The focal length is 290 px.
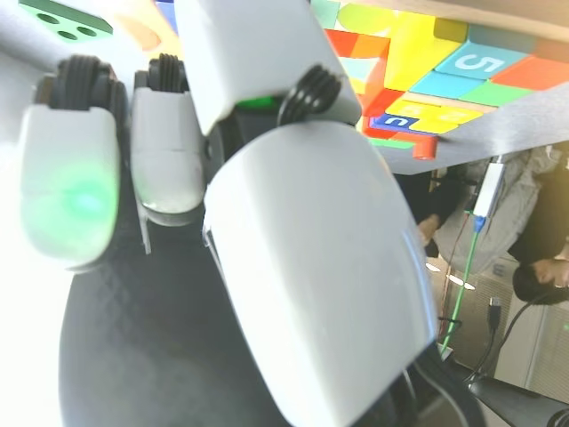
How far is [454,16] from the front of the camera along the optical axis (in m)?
0.106

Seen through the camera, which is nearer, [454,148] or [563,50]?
[563,50]

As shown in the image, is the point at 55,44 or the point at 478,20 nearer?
the point at 478,20

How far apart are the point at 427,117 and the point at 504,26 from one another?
3.98 inches

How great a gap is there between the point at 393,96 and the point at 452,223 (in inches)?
44.55

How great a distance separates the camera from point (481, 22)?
10.7 centimetres

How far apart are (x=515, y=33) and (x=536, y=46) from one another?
1.1 cm

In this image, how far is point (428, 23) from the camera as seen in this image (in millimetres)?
115

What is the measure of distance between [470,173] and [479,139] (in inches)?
35.79

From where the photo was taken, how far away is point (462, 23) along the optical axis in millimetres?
109

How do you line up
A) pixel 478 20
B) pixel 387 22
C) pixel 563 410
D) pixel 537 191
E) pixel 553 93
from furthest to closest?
1. pixel 537 191
2. pixel 563 410
3. pixel 553 93
4. pixel 387 22
5. pixel 478 20

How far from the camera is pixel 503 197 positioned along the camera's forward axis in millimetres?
1158

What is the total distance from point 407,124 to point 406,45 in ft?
0.336

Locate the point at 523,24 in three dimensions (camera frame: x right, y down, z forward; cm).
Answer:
(9.3, -8.1, 10.3)

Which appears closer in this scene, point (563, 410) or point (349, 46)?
point (349, 46)

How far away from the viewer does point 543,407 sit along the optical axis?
0.394m

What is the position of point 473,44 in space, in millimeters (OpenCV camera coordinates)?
(77, -76, 111)

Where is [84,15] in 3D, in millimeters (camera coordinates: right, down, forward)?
(-137, -145, 180)

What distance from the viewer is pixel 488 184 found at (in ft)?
1.422

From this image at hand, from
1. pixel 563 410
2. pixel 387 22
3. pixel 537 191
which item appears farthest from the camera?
pixel 537 191

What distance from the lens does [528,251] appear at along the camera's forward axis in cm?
118.3

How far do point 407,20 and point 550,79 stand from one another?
7.4cm

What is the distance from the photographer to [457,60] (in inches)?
4.92
